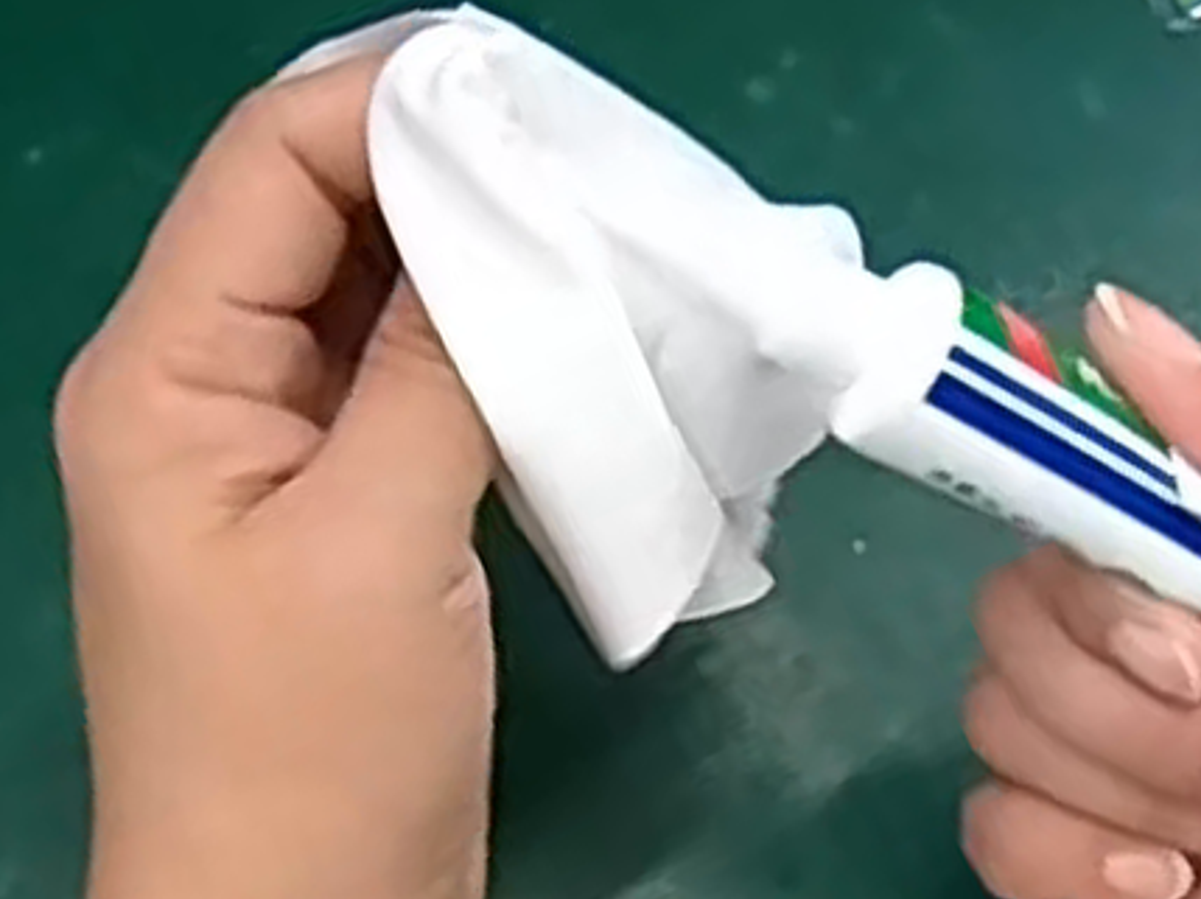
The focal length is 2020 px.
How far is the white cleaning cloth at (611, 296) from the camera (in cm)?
25.6
